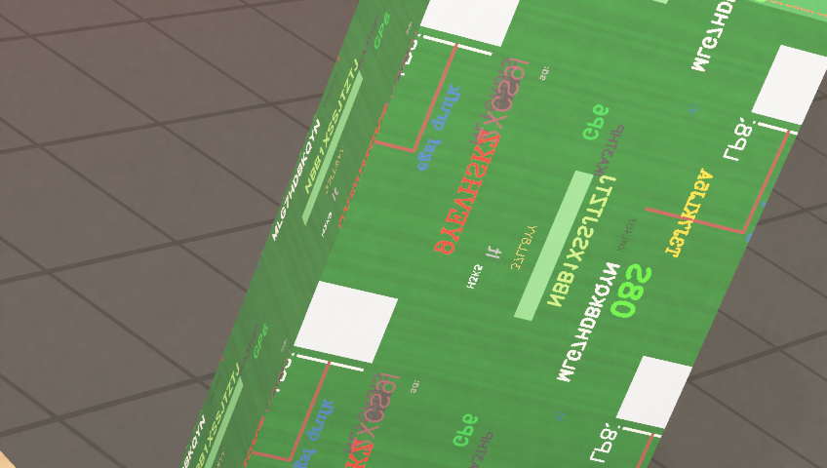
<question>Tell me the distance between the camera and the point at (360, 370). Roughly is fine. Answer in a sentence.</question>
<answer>From the lens, the point at (360, 370) is about 29 inches away.</answer>
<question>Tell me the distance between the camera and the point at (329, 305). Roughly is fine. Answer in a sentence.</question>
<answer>From the lens, the point at (329, 305) is about 28 inches away.</answer>
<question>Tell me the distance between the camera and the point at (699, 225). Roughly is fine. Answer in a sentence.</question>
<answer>From the lens, the point at (699, 225) is about 29 inches away.</answer>
